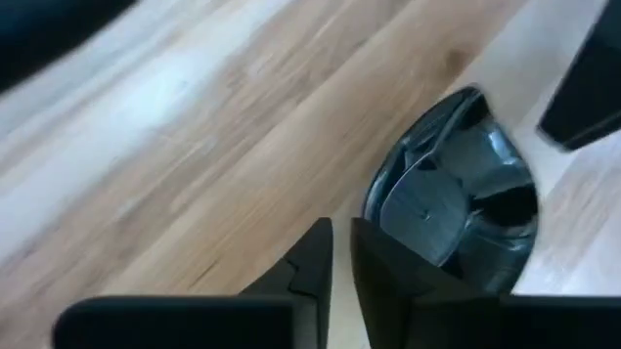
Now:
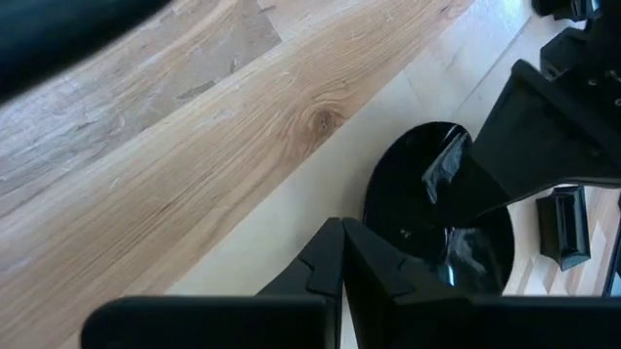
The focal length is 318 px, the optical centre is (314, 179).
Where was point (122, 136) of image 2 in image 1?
[313, 87]
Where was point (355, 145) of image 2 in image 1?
[483, 80]
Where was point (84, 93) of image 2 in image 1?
[288, 59]
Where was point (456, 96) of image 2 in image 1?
[589, 19]
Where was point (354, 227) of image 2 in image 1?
on the gripper
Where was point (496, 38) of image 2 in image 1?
out of view
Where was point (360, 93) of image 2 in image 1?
[485, 32]
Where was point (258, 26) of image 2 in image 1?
out of view
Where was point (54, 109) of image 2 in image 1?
[274, 72]
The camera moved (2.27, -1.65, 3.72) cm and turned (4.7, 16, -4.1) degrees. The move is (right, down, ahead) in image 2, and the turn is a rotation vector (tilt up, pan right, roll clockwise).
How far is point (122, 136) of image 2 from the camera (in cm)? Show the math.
Same point in image 1: (313, 87)
Lens distortion: small
With the camera's turn undone = (313, 87) rotated by (-4.7, -16, 4.1) degrees = (229, 109)
Disparity in x = 229 - 122 = 107 px
Pixels from centre = 229 - 314 = -85 px
Depth = (focal length * move right - pixels from centre * move ahead) / disparity = (318 * 2.27 - (-85) * 3.72) / 107 = (721.86 - (-316.2)) / 107 = 1038.06 / 107 = 9.7 cm
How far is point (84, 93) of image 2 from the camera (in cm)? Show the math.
Same point in image 1: (288, 59)
Lens distortion: small
With the camera's turn undone = (288, 59) rotated by (-4.7, -16, 4.1) degrees = (204, 77)
Disparity in x = 204 - 84 = 120 px
Pixels from centre = 204 - 314 = -110 px
Depth = (focal length * move right - pixels from centre * move ahead) / disparity = (318 * 2.27 - (-110) * 3.72) / 120 = (721.86 - (-409.2)) / 120 = 1131.06 / 120 = 9.4 cm
